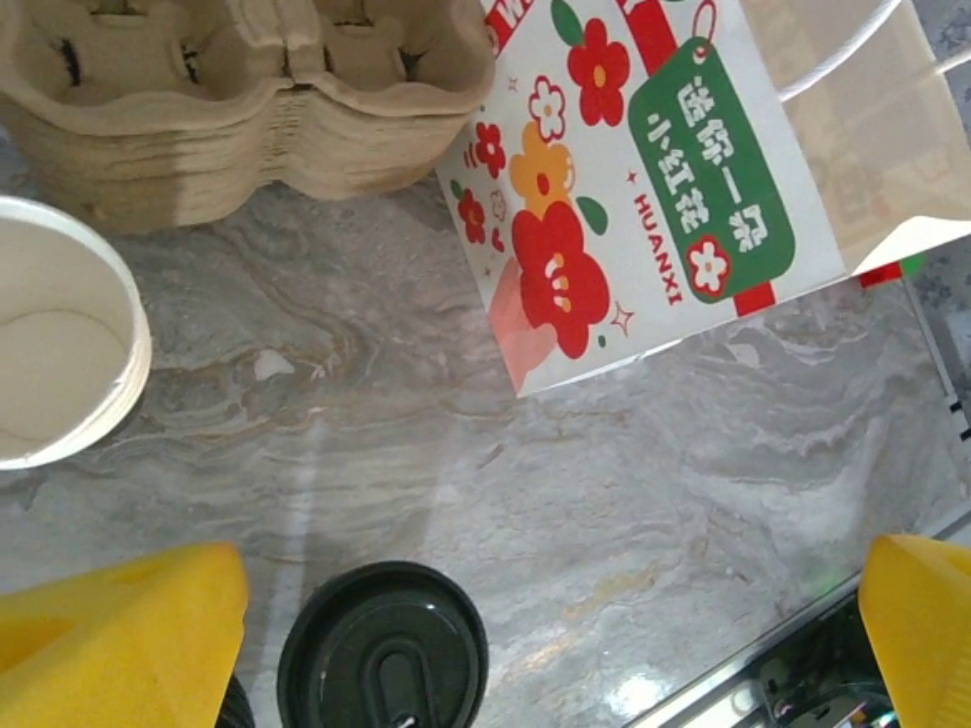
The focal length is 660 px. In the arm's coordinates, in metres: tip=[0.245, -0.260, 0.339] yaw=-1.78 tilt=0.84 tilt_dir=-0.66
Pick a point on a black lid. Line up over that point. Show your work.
Black lid: at (384, 654)
Spot straight below the gripper: (307, 534)
Gap right in the image ≈ 0.023 m
Gap up in the image ≈ -0.045 m
Image right, in the arm's axes = (cos(yaw), sin(yaw)) = (cos(-1.78), sin(-1.78)) = (-0.208, -0.978)
Image up, in the arm's axes = (-sin(yaw), cos(yaw)) = (0.978, -0.208)
Move = gap right · image right + gap up · image up = 0.023 · (-0.208, -0.978) + (-0.045) · (0.978, -0.208) = (-0.049, -0.013) m
New position = tip + move = (0.245, -0.260) + (-0.049, -0.013) = (0.196, -0.273) m
Distance to move = √((-0.049)² + (-0.013)²) = 0.051 m
Lined up before moving (within 0.02 m)? 0.051 ≥ 0.02, so no
